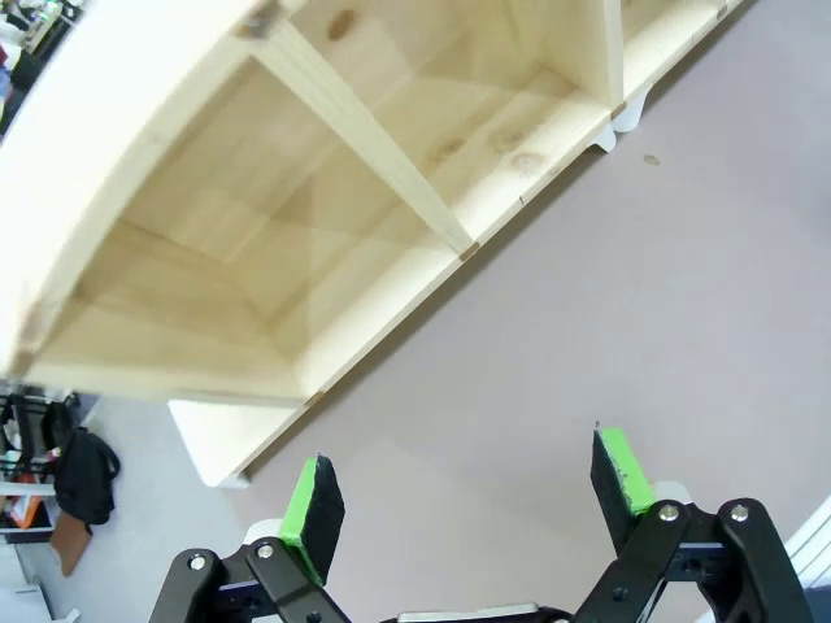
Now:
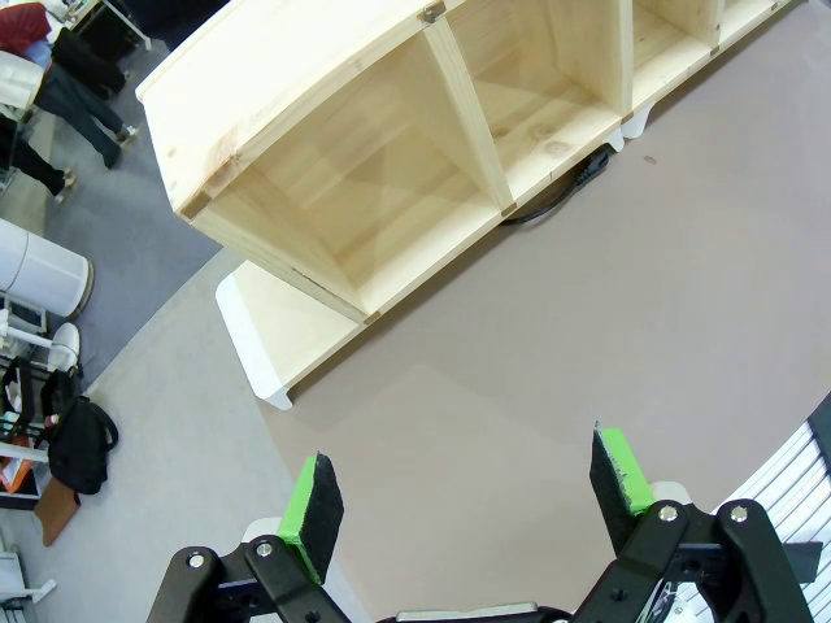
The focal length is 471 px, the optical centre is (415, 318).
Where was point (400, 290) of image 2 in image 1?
[341, 365]
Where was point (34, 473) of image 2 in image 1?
[45, 504]
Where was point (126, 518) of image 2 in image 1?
[137, 546]
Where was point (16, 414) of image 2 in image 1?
[17, 452]
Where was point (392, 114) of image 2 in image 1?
[315, 136]
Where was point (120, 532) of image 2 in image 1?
[133, 560]
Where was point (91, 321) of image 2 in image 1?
hidden
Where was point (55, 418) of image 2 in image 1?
[56, 451]
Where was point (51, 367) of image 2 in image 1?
[47, 400]
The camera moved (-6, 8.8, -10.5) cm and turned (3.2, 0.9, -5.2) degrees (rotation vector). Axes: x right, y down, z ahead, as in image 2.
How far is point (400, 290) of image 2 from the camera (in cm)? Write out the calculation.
In image 1: (341, 365)
Lens distortion: small
With the camera's turn undone = (341, 365) rotated by (-3.2, -0.9, 5.2) degrees = (328, 385)
Parallax in y = 385 − 290 = 95 px
Pixels from centre = 385 − 318 = 67 px
Depth = (focal length × move down − pixels from centre × move ahead) ÷ parallax = (471 × 8.8 − 67 × (-10.5)) ÷ 95 = (4144.8 − (-703.5)) ÷ 95 = 4848.3 ÷ 95 = 51.0 cm
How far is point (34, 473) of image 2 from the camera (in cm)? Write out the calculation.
In image 1: (45, 504)
Lens distortion: too large to triangulate
Estimated depth ≈ 196.2 cm
